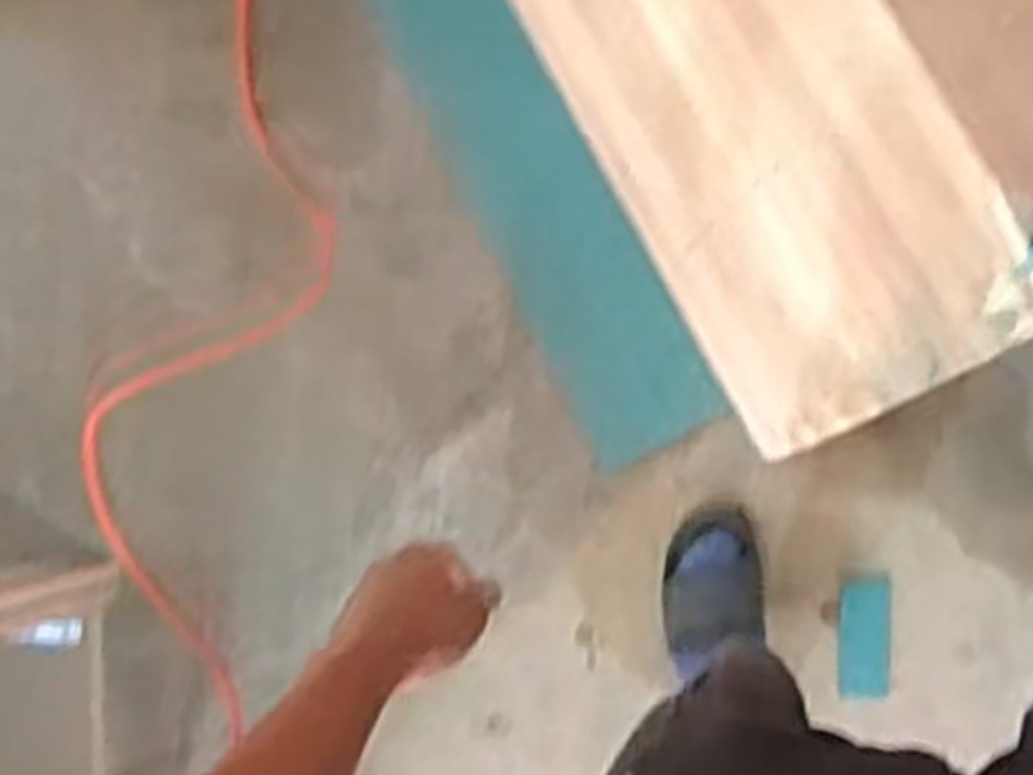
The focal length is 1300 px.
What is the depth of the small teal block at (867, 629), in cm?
143.5
